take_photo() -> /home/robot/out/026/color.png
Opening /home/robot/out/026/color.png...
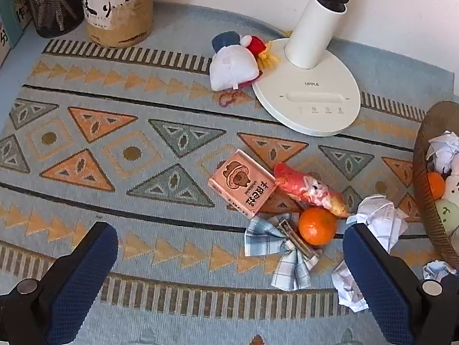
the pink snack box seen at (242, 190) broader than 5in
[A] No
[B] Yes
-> A
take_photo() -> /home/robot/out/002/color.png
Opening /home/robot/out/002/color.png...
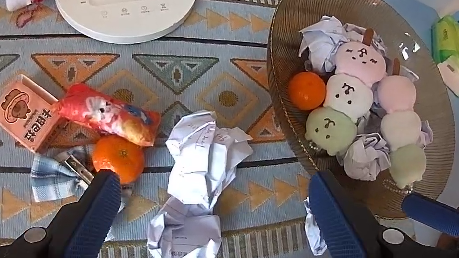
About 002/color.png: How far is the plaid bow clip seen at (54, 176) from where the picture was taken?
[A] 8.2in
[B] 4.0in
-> A
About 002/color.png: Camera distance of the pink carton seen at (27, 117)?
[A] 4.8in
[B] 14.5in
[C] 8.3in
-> C
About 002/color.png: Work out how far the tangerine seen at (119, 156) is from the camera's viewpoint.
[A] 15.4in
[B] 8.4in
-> B
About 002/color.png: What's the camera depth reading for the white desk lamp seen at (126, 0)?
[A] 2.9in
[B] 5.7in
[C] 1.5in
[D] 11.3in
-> D
